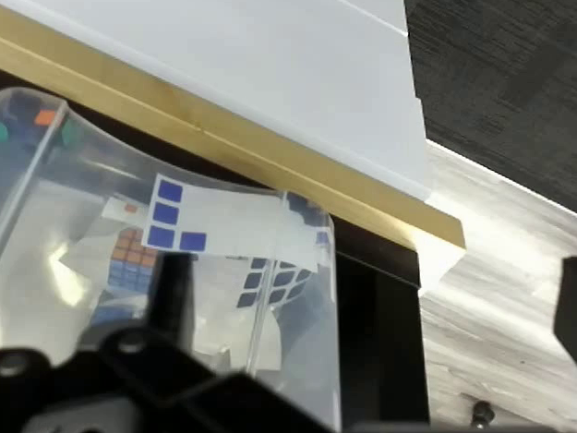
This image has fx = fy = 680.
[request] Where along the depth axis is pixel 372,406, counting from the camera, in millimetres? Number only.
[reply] 413
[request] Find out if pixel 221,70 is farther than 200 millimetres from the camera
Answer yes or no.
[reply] yes
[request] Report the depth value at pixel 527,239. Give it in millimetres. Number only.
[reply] 1715
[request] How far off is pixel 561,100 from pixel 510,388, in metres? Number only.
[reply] 1.051
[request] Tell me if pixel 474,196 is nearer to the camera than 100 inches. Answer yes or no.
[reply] yes
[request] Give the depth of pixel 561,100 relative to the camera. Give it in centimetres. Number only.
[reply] 144.9
